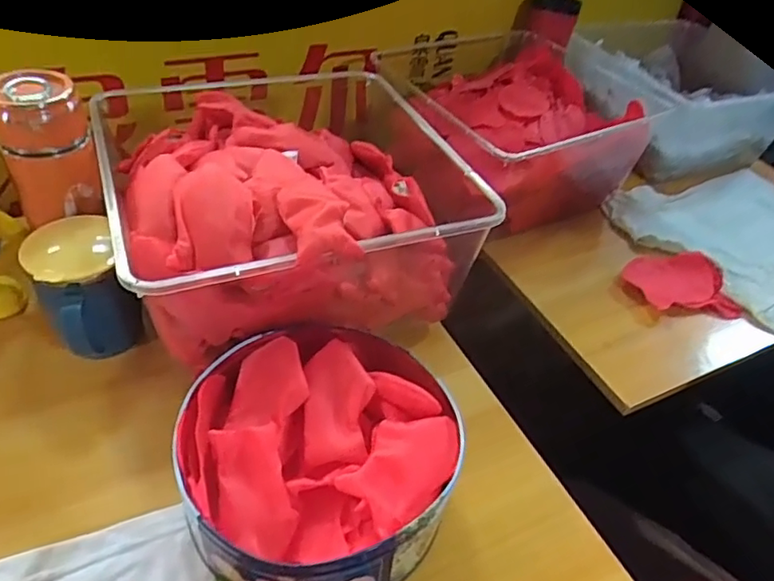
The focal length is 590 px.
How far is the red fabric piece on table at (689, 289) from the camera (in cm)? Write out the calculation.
Edges: (621, 271), (742, 314)
Actual size ≈ 16.0 cm
Apparent size = sqrt((742 - 621)^2 + (314 - 271)^2) = 128 px
Distance from the camera = focal length * actual size / apparent size = 590 * 16.0 / 128 = 73.8 cm
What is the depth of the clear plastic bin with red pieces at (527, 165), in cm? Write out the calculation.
Edges: (371, 56), (648, 138)
Actual size ≈ 40.3 cm
Apparent size = sqrt((648 - 371)^2 + (138 - 56)^2) = 289 px
Distance from the camera = focal length * actual size / apparent size = 590 * 40.3 / 289 = 82.3 cm
